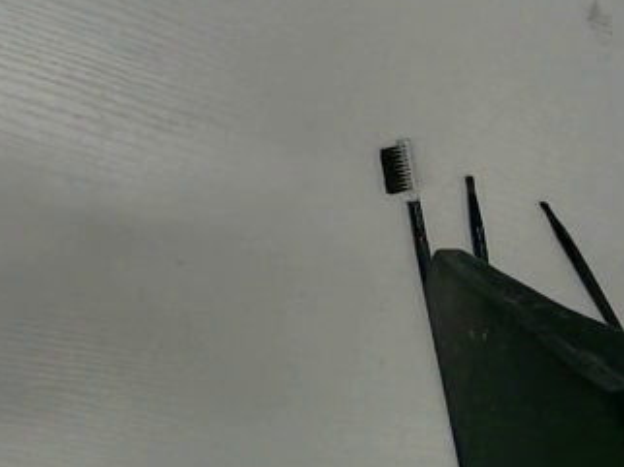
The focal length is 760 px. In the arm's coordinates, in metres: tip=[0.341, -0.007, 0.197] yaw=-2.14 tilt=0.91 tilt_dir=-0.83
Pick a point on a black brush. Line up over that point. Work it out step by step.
Black brush: at (557, 225)
Spot straight below the gripper: (89, 210)
Error right in the picture: about 0.235 m
Error up in the picture: about -0.012 m
Picture right, in the arm's axes = (cos(yaw), sin(yaw)) = (cos(-2.14), sin(-2.14)) = (-0.539, -0.842)
Picture up, in the arm's axes = (-sin(yaw), cos(yaw)) = (0.842, -0.539)
Move = error right * picture right + error up * picture up = 0.235 * (-0.539, -0.842) + (-0.012) * (0.842, -0.539) = (-0.137, -0.191) m
Goal = tip + move = (0.341, -0.007) + (-0.137, -0.191) = (0.204, -0.198) m
Length of the move = sqrt((-0.137)^2 + (-0.191)^2) = 0.235 m
Lined up before moving (within 0.02 m)? 0.235 >= 0.02, so no
